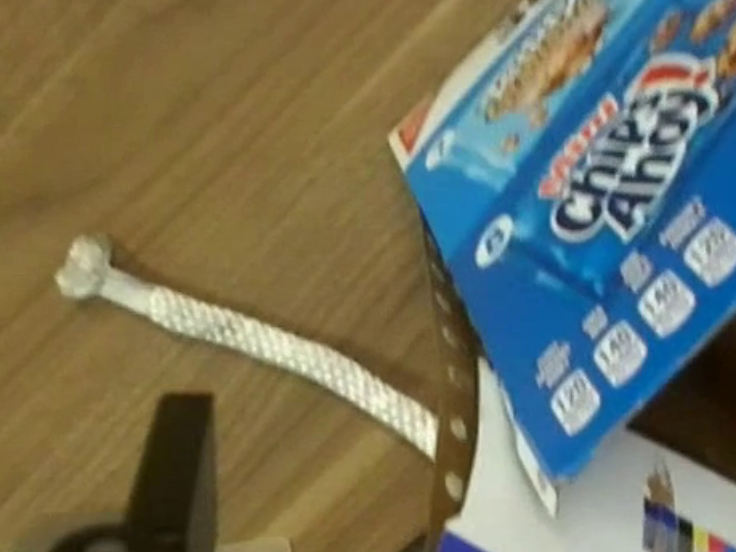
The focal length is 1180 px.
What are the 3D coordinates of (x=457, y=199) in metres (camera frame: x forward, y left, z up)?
(0.358, -0.027, 0.023)

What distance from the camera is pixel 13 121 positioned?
1.454 feet

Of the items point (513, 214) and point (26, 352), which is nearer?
point (513, 214)

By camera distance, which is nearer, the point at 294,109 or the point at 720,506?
the point at 720,506

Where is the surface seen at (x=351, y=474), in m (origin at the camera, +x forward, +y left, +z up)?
(0.516, 0.007, -0.087)

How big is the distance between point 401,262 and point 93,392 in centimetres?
14.1

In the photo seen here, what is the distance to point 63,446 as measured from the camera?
1.641 ft

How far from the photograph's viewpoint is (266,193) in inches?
18.23

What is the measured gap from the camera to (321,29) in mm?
439

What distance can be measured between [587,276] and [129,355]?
26.3cm

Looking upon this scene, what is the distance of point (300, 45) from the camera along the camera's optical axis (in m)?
0.44

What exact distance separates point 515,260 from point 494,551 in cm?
7.9

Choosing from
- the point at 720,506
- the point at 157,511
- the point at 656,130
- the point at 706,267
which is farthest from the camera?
the point at 720,506

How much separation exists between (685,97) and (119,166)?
24.5 cm

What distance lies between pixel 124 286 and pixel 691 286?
280 mm

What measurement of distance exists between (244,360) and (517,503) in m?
0.24

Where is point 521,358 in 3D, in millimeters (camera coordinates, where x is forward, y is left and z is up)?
(278, -36, -19)

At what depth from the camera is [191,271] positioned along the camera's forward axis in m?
0.47

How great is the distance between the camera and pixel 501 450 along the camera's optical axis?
27.7 centimetres

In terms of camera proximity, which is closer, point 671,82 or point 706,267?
point 706,267

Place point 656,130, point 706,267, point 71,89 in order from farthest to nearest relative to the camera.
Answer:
point 71,89 → point 656,130 → point 706,267

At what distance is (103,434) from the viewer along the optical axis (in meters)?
0.50

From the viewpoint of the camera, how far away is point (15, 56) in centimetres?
43.4
